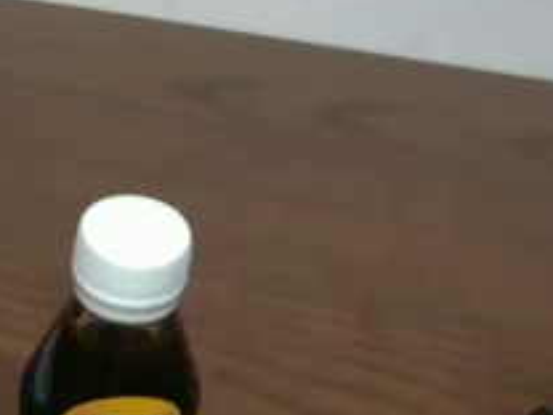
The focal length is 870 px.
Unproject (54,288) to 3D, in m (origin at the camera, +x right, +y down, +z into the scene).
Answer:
(-0.094, 0.034, 0.356)

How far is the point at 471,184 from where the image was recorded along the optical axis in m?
0.500

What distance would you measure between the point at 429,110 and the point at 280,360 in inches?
10.22

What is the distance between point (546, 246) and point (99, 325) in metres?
0.298

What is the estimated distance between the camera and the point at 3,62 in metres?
0.508

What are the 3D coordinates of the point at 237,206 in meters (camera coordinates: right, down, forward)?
(-0.021, -0.001, 0.435)

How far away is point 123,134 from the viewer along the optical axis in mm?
468

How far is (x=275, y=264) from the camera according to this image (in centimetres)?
40.3

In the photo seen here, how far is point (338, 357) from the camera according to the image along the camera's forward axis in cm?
36.4

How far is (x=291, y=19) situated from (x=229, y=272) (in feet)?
0.878

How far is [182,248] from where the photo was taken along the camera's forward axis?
0.219 m

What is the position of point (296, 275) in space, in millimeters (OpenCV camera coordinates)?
(6, 30, 399)

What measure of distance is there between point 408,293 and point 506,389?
0.058 meters

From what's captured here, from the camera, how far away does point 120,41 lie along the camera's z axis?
563 mm

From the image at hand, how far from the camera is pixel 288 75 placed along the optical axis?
0.567 m

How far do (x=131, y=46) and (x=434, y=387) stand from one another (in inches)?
11.97

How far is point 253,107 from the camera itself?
52.4 cm
